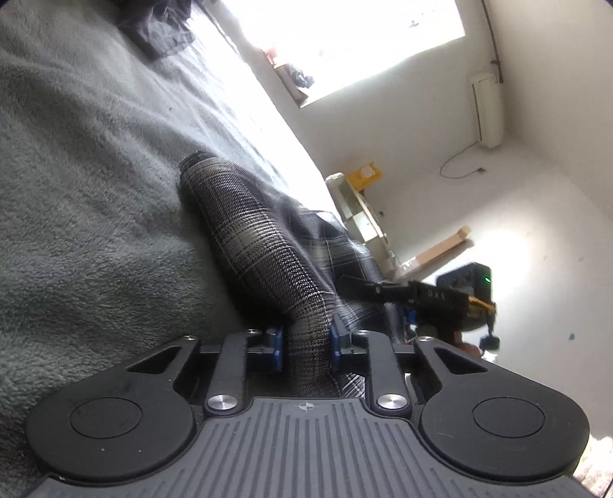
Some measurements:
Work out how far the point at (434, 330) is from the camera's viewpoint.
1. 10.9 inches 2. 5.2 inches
1
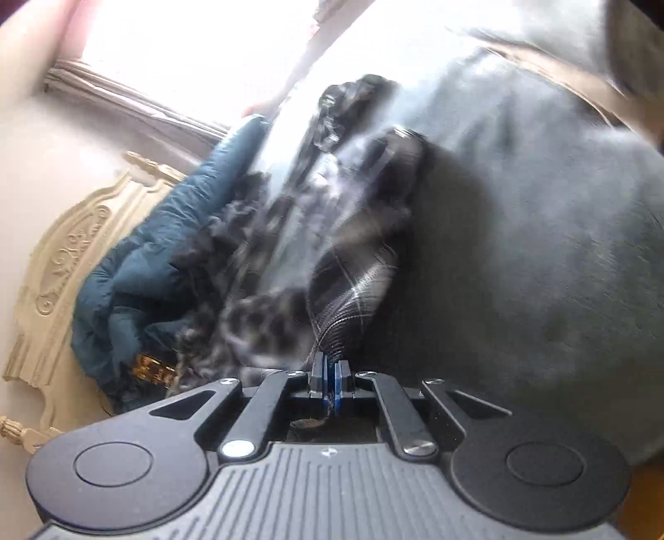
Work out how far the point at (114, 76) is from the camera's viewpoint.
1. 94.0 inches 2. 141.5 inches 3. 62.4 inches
3
